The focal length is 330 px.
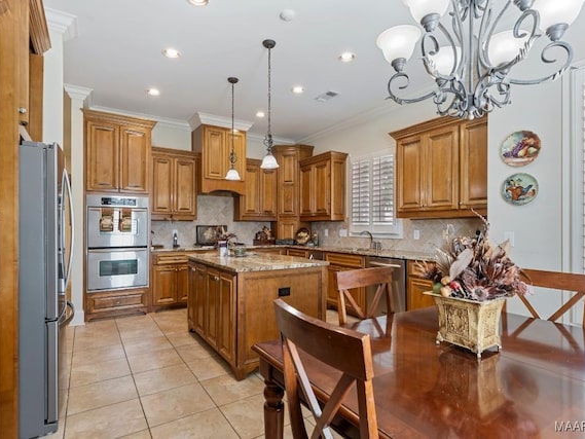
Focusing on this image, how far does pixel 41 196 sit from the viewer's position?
1937 millimetres

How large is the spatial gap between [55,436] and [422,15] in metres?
3.02

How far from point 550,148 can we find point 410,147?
1.58 m

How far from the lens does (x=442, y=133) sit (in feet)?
12.0

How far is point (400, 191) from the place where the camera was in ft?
13.6

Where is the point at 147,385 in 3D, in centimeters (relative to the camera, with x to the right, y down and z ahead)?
(-112, 128, 260)

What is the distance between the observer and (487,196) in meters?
3.02

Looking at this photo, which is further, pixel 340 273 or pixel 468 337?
pixel 340 273

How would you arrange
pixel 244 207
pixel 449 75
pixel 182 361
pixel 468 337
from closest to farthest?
pixel 468 337
pixel 449 75
pixel 182 361
pixel 244 207

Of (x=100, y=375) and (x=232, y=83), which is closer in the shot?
(x=100, y=375)

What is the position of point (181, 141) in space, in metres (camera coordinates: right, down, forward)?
(-1.86, -1.31, 5.61)

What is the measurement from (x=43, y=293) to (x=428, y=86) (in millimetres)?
4258

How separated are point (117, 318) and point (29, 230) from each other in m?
2.91

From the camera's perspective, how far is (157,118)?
5.35 meters

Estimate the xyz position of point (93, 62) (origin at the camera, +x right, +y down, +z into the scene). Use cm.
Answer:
(-209, -165, 351)

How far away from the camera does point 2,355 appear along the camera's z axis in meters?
1.75

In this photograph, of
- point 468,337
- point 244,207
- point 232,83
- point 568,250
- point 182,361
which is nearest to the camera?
point 468,337

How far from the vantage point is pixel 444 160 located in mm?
3649

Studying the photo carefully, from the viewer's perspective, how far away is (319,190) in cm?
565

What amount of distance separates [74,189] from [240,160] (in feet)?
7.72

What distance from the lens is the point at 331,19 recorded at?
278 centimetres

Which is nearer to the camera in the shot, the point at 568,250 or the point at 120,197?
the point at 568,250

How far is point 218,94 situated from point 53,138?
2132 mm
